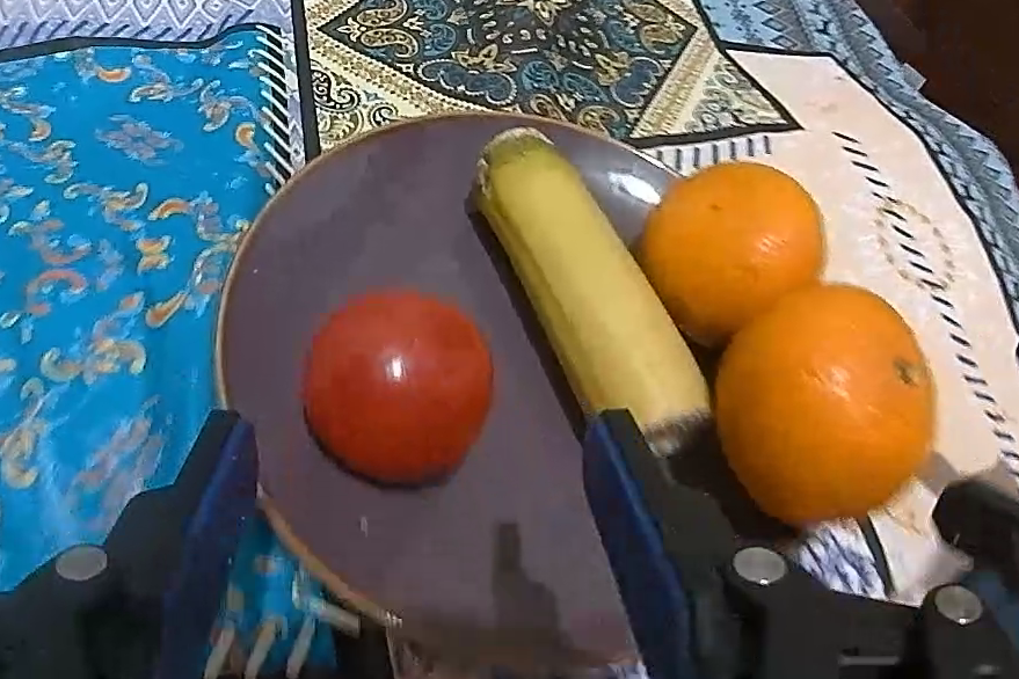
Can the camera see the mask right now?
No.
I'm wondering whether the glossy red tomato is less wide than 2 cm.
No.
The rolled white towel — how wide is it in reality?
No rolled white towel in view.
